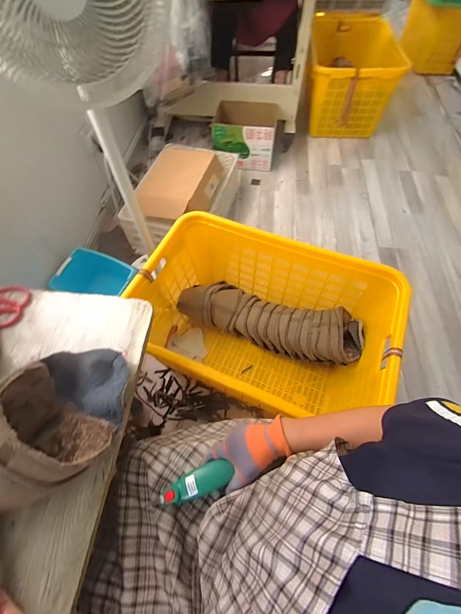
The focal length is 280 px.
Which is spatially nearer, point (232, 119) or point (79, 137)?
point (79, 137)

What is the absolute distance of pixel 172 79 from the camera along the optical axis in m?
1.48

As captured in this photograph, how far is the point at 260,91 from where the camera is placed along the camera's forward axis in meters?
1.71

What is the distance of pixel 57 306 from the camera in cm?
62.3

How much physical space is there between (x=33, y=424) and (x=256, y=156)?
175.0 centimetres

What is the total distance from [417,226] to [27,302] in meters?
1.74

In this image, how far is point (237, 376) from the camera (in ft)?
3.54

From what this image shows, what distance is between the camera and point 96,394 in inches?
19.05

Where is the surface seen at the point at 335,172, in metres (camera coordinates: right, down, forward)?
(0.669, -0.857, 1.760)

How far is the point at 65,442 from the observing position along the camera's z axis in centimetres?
43.9

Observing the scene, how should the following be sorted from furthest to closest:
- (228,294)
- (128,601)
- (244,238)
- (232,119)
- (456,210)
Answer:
(232,119) → (456,210) → (228,294) → (244,238) → (128,601)

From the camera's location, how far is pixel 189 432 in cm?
60.4

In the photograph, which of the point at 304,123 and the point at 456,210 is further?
the point at 304,123

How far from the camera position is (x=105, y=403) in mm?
466

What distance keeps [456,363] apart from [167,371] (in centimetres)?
114.1

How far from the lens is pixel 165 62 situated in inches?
55.24

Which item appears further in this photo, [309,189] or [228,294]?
[309,189]

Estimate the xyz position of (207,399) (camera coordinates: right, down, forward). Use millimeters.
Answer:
(-88, 349, 1041)

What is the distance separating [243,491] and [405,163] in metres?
2.10

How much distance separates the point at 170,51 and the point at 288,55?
1026mm

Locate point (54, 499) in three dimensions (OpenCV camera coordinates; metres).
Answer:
(-0.282, 0.308, 0.443)

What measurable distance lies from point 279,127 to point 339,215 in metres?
0.73

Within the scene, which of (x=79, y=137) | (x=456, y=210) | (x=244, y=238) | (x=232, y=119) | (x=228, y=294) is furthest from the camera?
(x=232, y=119)
